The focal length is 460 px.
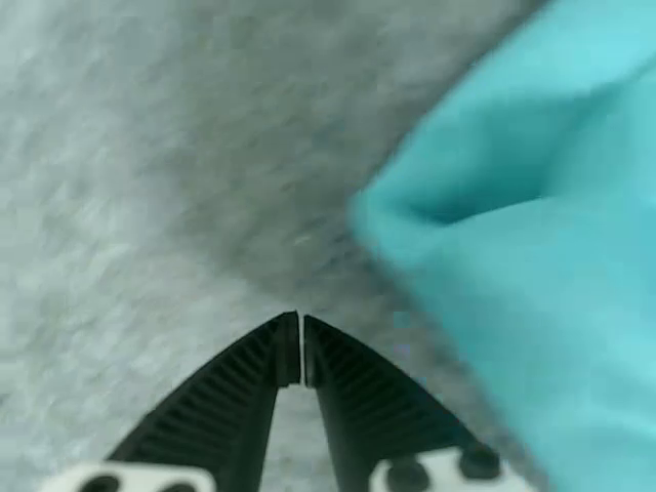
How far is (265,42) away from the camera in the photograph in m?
0.116

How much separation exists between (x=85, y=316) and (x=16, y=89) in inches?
2.56

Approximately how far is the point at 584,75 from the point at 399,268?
65 millimetres

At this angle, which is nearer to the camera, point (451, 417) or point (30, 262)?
point (451, 417)

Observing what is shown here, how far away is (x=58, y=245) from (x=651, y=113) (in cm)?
15.9

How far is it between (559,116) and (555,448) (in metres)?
0.097

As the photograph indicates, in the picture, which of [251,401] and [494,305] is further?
[494,305]

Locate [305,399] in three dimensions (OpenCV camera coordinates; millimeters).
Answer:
(-6, 46, 142)

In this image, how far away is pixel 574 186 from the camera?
0.389 ft

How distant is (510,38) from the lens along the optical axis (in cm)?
11.3

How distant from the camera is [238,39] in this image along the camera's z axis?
0.117 meters

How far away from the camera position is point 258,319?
136mm

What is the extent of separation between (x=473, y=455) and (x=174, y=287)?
3.62 inches

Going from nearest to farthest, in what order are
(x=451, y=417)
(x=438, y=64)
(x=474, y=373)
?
(x=451, y=417), (x=438, y=64), (x=474, y=373)

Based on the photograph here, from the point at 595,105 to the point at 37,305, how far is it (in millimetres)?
162

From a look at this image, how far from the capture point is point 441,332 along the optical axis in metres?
0.134

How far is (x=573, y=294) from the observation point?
126 mm

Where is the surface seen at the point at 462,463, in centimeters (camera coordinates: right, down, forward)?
(2.2, 3.5, 7.6)

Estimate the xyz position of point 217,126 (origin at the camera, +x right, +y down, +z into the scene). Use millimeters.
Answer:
(-29, -32, 122)

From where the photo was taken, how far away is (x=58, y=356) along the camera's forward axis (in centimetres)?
14.2

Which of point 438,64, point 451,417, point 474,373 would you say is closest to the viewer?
point 451,417

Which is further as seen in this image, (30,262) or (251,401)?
(30,262)

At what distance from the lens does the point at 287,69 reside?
11.8 centimetres
